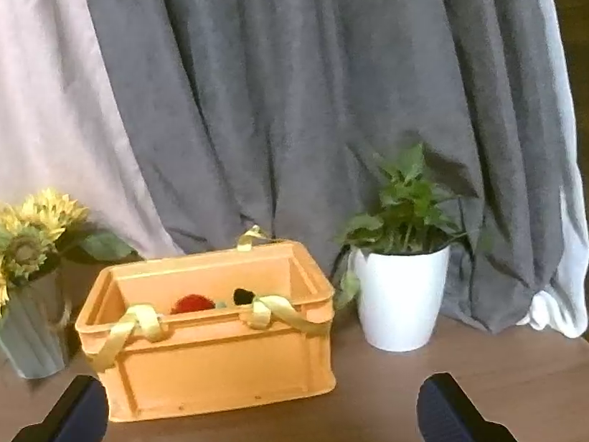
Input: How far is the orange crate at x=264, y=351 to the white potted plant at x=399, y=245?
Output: They're about 23.9 cm apart.
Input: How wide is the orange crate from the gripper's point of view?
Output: Somewhere near 27.8 cm.
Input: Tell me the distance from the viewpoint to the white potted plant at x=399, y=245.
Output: 58.3 cm, roughly.
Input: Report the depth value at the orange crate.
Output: Around 49.5 cm.
